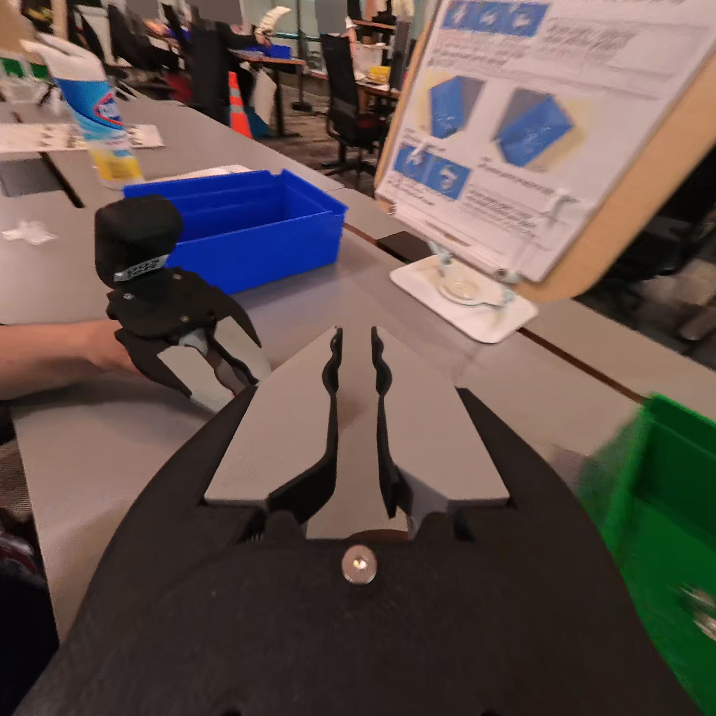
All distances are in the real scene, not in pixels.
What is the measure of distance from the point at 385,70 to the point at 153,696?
3607 millimetres

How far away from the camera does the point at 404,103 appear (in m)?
0.41

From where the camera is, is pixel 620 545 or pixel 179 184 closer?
pixel 620 545

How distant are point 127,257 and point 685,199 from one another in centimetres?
204.6

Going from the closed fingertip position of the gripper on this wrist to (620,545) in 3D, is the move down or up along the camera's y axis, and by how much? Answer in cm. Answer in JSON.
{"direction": "down", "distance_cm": 18.5}

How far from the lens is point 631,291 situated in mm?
1954

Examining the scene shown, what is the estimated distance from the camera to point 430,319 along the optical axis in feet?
1.57

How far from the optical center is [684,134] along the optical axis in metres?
0.24

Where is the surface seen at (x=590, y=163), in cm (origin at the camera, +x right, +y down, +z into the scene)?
(22.1, -18.5, 28.5)

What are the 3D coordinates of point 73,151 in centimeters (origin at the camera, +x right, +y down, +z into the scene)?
(-78.6, -57.0, 82.9)

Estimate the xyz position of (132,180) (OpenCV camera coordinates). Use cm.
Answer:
(-51.3, -40.4, 68.5)

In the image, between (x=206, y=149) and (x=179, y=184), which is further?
(x=206, y=149)

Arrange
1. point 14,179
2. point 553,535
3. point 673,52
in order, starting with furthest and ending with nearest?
point 14,179 > point 673,52 > point 553,535

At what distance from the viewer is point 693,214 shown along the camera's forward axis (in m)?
1.32

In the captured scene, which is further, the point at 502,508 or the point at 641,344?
the point at 641,344

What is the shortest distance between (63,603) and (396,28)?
2.61 m

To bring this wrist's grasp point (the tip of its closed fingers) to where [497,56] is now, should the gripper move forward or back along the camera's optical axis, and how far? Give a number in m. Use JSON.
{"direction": "forward", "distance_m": 0.171}

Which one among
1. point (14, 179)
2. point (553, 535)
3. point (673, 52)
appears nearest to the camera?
point (553, 535)

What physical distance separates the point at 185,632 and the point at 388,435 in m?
0.05

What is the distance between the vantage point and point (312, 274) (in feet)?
1.75

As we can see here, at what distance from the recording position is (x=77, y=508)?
25.5 centimetres

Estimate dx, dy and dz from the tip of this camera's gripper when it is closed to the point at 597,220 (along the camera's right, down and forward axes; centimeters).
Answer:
(23.2, -11.8, 13.8)

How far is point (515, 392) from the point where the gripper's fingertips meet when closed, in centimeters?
32.2

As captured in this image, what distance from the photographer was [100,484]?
0.27 metres

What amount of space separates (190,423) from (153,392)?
6.4 centimetres

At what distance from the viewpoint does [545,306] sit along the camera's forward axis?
1.762ft

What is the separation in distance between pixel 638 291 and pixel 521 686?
2.96 meters
